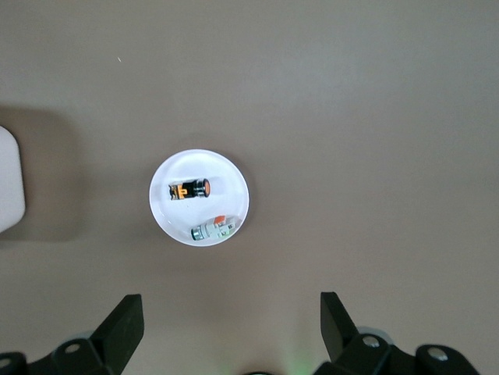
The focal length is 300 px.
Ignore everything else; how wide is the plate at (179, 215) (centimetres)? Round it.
about 18 cm

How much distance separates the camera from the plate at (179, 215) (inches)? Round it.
about 23 in

